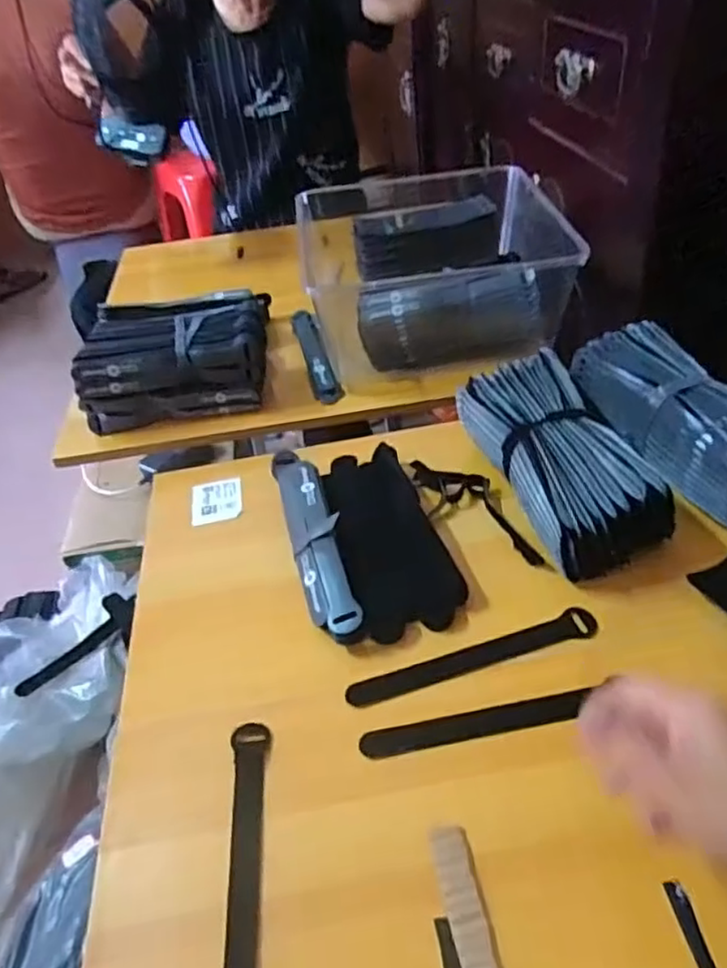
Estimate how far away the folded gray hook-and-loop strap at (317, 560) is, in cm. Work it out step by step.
Edge pixels: (294, 453), (343, 644)
Actual size ≈ 17.4 cm
Size in pixels = √((343 - 294)² + (644 - 453)²) = 197 px
Focal length ≈ 650 px
Distance from the camera = focal length × actual size / size in pixels = 650 × 17.4 / 197 = 57.4 cm
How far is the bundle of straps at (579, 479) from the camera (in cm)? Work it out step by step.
Edge pixels: (503, 364), (632, 558)
Actual size ≈ 20.4 cm
Size in pixels = √((632 - 503)² + (558 - 364)²) = 233 px
Distance from the camera = focal length × actual size / size in pixels = 650 × 20.4 / 233 = 56.9 cm
